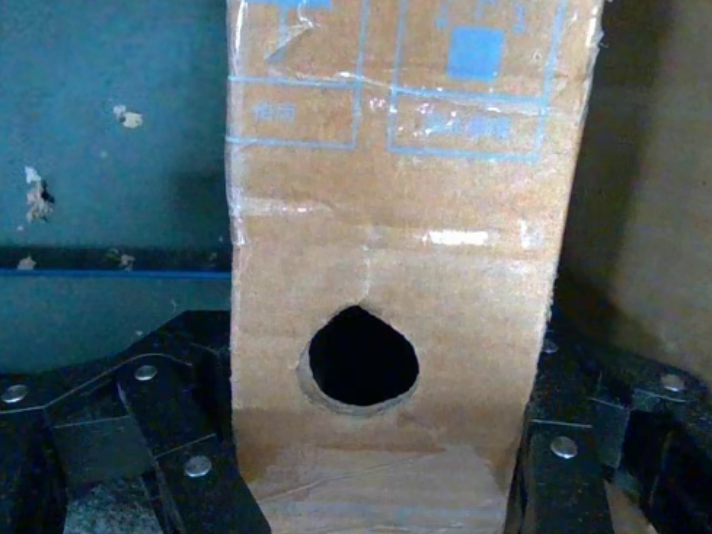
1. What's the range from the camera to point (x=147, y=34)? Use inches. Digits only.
8.9
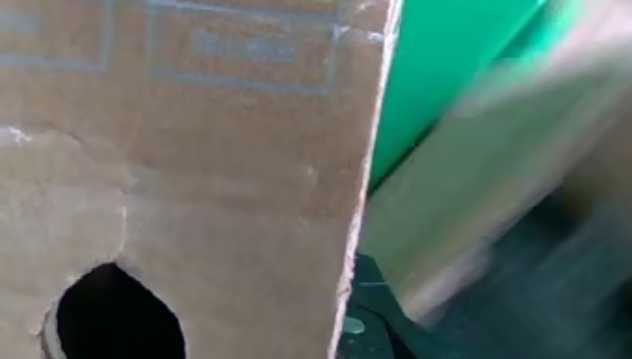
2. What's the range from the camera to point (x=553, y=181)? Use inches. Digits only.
19.0
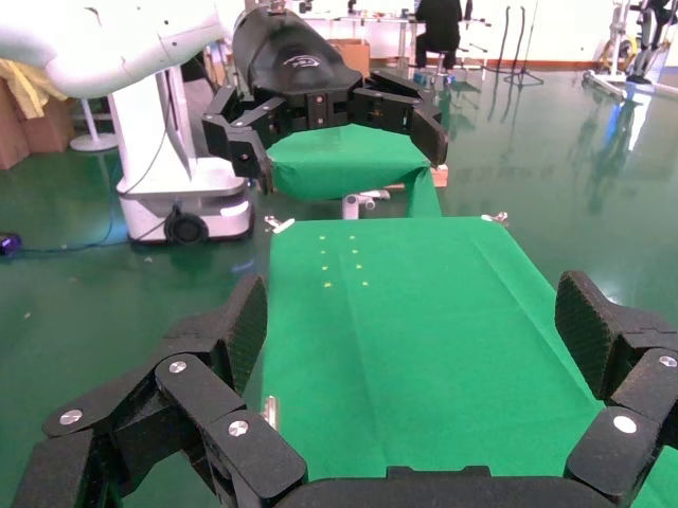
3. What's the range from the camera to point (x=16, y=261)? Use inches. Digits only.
76.5
